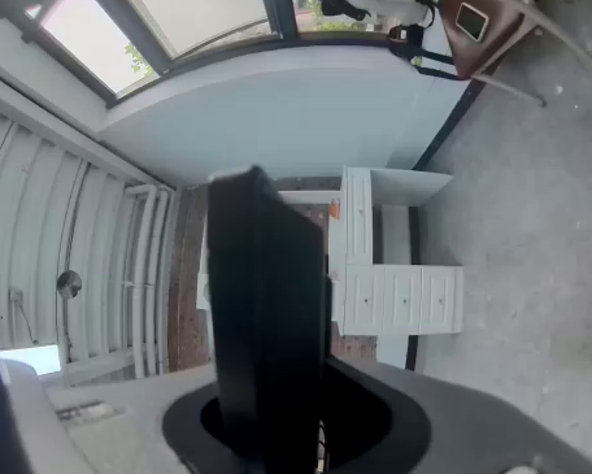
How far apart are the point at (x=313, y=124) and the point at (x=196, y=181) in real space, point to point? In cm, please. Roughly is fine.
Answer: Best guess: 154 cm.
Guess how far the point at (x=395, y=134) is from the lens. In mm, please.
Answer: 1212 mm from the camera.
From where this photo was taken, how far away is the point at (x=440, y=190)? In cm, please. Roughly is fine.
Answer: Around 123 cm.
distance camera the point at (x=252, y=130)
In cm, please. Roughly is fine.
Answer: It's roughly 134 cm from the lens.
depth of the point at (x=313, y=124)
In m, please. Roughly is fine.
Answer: About 1.25 m from the camera.
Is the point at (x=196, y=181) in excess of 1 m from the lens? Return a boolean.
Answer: true
